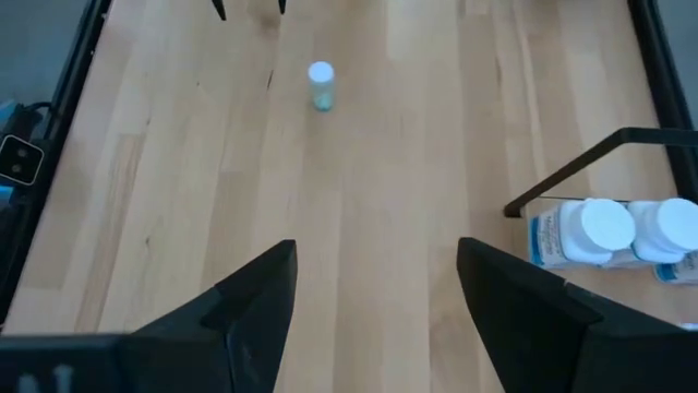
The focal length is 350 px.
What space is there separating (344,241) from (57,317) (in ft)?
0.978

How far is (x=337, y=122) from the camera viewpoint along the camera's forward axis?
1.398ft

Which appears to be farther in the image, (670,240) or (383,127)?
(383,127)

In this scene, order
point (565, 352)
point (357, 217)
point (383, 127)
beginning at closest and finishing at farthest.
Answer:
point (565, 352), point (357, 217), point (383, 127)

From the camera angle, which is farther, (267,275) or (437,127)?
(437,127)

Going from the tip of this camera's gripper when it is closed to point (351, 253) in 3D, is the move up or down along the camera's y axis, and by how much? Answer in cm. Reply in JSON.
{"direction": "down", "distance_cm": 4.5}

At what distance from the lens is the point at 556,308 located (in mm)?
65

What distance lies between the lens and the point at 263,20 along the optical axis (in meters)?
0.475

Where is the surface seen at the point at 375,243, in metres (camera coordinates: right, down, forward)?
(0.030, 0.054, 0.379)

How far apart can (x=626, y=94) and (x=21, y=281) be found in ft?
2.388

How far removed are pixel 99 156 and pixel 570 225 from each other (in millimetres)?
485

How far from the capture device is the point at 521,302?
0.076m

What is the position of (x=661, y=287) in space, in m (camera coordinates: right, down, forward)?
(0.289, 0.086, 0.322)

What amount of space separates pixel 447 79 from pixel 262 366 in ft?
1.444

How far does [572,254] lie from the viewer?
0.273 m

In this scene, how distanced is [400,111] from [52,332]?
43.7 centimetres

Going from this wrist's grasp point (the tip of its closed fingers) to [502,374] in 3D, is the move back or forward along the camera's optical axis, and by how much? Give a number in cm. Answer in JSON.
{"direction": "back", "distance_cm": 2.5}

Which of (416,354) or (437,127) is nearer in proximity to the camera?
(416,354)

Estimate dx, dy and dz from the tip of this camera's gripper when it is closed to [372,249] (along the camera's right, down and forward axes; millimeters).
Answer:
(16, 41, 268)

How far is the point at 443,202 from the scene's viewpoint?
0.395m

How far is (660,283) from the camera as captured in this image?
323 mm

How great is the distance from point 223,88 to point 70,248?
24.4 cm

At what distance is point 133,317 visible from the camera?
0.353m

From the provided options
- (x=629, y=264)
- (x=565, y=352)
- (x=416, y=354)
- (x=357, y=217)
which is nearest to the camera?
(x=565, y=352)

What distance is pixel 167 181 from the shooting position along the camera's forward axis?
399 mm

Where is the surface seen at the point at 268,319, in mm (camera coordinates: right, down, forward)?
(-17, 27, 77)

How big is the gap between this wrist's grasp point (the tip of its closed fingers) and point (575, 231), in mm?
225
